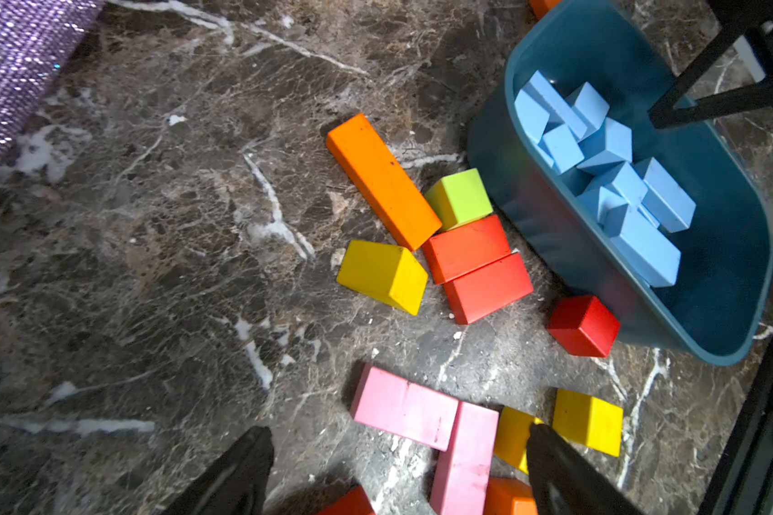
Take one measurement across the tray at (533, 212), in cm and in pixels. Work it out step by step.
True span ≈ 15.4 cm
Edges: (549, 267), (712, 128)
Span in pixels = sqrt((712 - 549)^2 + (267 - 128)^2) = 214 px
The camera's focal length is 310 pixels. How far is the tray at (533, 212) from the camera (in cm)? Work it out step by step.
Depth = focal length * true span / span in pixels = 310 * 15.4 / 214 = 22.3 cm
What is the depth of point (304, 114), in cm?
20.3
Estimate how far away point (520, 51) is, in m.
0.18
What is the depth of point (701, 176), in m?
0.24
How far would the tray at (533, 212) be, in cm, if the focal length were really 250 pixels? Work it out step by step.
Depth = focal length * true span / span in pixels = 250 * 15.4 / 214 = 18.0 cm
